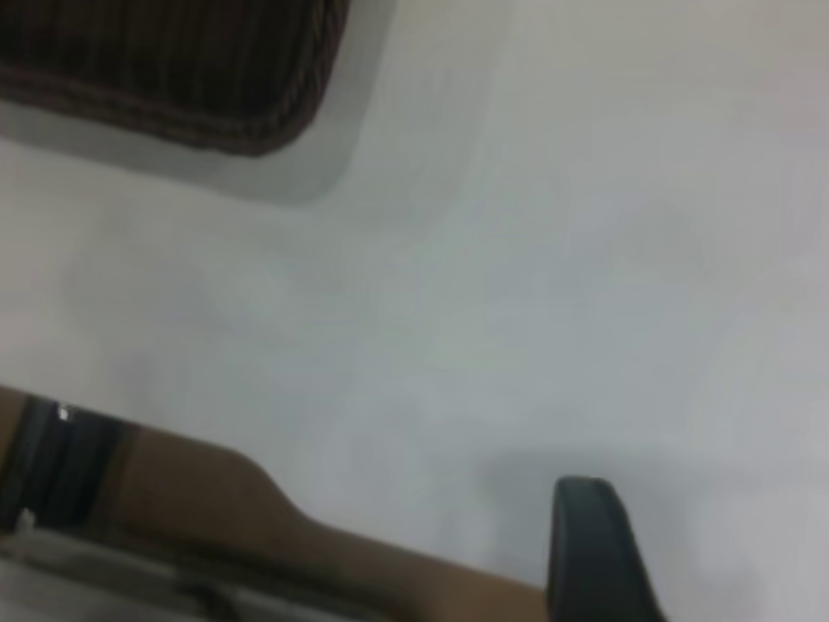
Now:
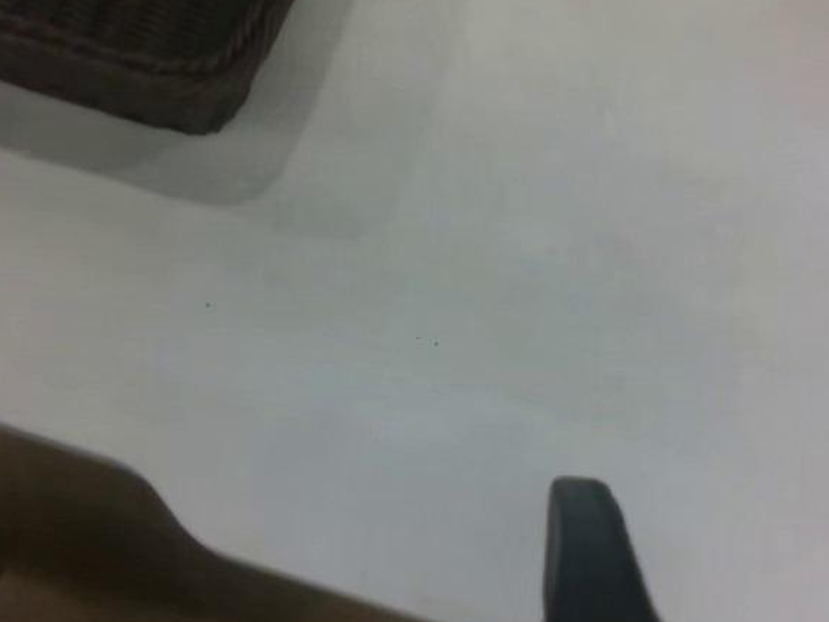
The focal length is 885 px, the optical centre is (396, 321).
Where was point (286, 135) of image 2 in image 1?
[348, 128]
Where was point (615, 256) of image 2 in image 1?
[666, 231]
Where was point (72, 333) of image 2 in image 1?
[179, 338]
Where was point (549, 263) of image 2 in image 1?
[602, 243]
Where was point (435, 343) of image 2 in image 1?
[495, 330]
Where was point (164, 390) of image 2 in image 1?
[261, 386]
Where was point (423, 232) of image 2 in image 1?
[481, 220]
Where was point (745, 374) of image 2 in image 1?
[788, 344]
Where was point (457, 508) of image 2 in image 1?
[518, 480]
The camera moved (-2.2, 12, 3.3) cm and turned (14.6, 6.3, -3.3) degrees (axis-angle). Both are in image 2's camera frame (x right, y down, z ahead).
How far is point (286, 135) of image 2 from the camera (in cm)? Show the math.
In image 1: (348, 128)
Lens distortion: small
Without the rotation = (348, 128) rotated by (-14.6, -6.3, 3.3) degrees = (256, 351)
Parallax in y = 351 - 135 = 216 px
Pixels from centre = 351 - 321 = 30 px
Depth = (focal length * move down - pixels from centre * move ahead) / parallax = (885 * 12 - 30 * 3.3) / 216 = (10620 - 99) / 216 = 10521 / 216 = 48.7 cm
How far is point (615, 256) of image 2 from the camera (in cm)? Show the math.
In image 1: (666, 231)
Lens distortion: small
Without the rotation = (666, 231) rotated by (-14.6, -6.3, 3.3) degrees = (562, 470)
Parallax in y = 470 - 256 = 214 px
Pixels from centre = 470 - 321 = 149 px
Depth = (focal length * move down - pixels from centre * move ahead) / parallax = (885 * 12 - 149 * 3.3) / 214 = (10620 - 491.7) / 214 = 10128.3 / 214 = 47.3 cm
